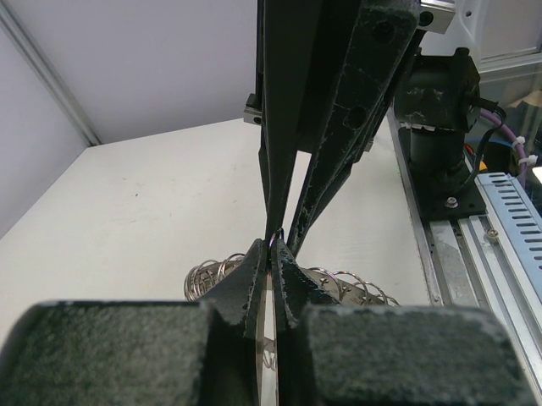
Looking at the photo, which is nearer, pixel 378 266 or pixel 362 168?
pixel 378 266

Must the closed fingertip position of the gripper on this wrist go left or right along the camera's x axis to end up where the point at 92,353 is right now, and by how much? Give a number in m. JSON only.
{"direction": "left", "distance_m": 0.017}

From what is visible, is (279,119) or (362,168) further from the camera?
(362,168)

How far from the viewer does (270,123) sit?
0.147 m

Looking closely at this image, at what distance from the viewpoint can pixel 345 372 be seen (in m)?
0.030

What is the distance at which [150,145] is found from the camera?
733 millimetres

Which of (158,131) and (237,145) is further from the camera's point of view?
(158,131)

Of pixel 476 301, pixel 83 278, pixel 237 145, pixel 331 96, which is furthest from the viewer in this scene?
pixel 237 145

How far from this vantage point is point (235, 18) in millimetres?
634

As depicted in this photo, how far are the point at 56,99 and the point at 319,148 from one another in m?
0.861

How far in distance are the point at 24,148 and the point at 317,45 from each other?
0.779 meters

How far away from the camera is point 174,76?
2.399 ft

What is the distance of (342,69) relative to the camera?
0.431 ft

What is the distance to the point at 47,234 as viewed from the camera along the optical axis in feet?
1.878

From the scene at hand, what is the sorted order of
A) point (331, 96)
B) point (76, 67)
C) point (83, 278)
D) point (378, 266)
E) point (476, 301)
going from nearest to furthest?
point (331, 96) < point (476, 301) < point (378, 266) < point (83, 278) < point (76, 67)

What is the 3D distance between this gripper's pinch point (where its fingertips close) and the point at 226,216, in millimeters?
342

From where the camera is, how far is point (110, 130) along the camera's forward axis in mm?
857

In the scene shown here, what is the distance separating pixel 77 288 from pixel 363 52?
0.477 m

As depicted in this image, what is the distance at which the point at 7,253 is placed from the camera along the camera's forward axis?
1.847 ft

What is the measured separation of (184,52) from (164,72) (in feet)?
0.224

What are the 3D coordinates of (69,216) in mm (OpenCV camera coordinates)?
(-367, 19, 599)

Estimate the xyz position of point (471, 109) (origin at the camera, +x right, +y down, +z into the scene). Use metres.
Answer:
(0.218, -0.106, 0.358)

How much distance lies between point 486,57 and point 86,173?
2.740 feet

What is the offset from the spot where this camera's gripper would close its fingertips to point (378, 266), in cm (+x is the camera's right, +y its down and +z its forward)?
(11.5, 4.7, 20.9)

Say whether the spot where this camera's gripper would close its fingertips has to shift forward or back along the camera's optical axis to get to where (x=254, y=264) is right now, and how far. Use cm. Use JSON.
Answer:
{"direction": "back", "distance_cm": 4.0}

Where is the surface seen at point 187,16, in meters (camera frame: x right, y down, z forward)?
(-0.164, -0.372, 0.644)
